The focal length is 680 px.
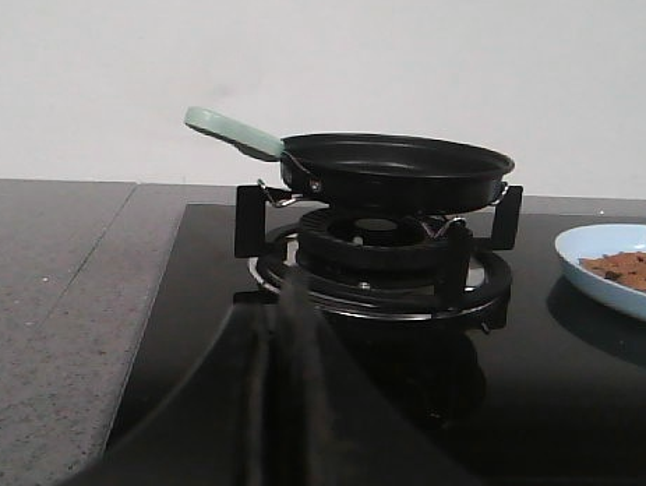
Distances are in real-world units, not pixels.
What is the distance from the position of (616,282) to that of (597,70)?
1.275ft

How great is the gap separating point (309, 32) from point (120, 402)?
1.594 feet

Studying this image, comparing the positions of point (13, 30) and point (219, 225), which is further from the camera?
point (13, 30)

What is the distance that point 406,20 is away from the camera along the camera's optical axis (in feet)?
2.307

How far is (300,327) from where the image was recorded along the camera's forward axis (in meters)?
0.116

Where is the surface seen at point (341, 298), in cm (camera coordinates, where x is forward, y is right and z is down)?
(41.5, 1.1, 3.3)

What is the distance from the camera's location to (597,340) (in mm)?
412

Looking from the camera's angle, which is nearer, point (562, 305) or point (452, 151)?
point (562, 305)

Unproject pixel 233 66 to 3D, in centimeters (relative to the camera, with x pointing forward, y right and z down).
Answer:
(70.0, -9.3, -18.4)

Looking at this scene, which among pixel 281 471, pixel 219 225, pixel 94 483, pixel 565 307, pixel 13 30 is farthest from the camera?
pixel 13 30

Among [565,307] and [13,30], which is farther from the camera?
[13,30]

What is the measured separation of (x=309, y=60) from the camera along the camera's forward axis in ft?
2.320

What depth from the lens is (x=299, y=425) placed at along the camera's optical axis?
89 millimetres

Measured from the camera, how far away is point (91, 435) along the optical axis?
11.61 inches

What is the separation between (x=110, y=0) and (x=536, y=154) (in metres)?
0.482

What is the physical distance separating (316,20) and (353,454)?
0.668 m

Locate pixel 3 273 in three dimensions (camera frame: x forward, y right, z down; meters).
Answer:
(0.463, -0.220, 0.021)

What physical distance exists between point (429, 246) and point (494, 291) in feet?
0.177

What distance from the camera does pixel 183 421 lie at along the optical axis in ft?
0.260

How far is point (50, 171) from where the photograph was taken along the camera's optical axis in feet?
2.351

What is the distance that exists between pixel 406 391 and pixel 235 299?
137 millimetres

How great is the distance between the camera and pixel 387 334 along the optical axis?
397 millimetres

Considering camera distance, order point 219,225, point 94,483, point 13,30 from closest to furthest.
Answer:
point 94,483 → point 219,225 → point 13,30
